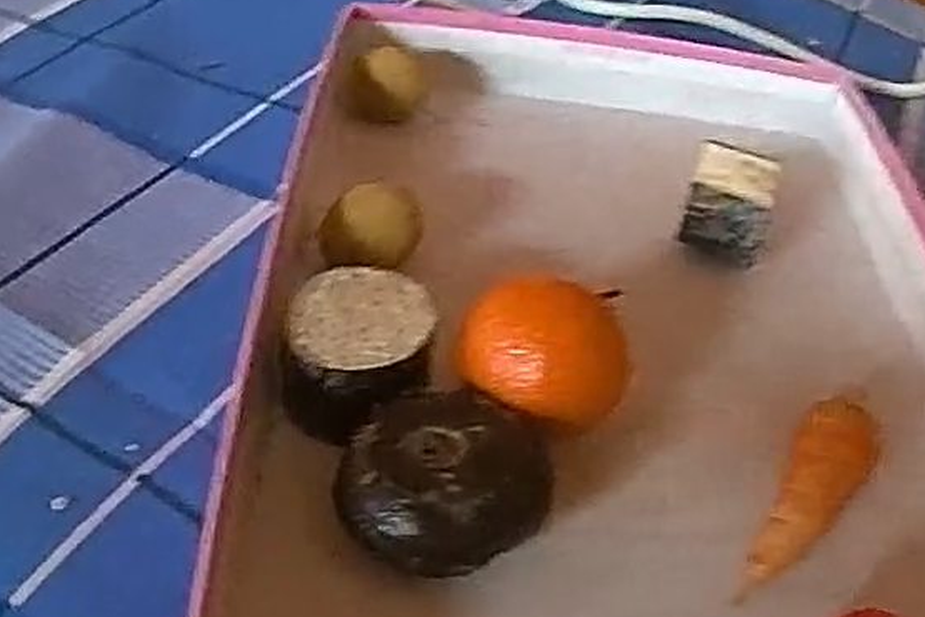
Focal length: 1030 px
Suppose the tangerine at (544, 347) and the carrot trade spots. Would the tangerine at (544, 347) then be the one farther left in the image?
=> no
If this photo were printed on thin paper and viewed through the back against a light, would the tangerine at (544, 347) appear to the left or right of the carrot?
=> right
Suppose a haze effect is added that grows stronger toward the top of the picture; which of the tangerine at (544, 347) or the carrot looks hazier?
=> the tangerine
Pushing a blind up over this picture from the bottom, which disappears first: the carrot or the tangerine at (544, 347)?
=> the carrot
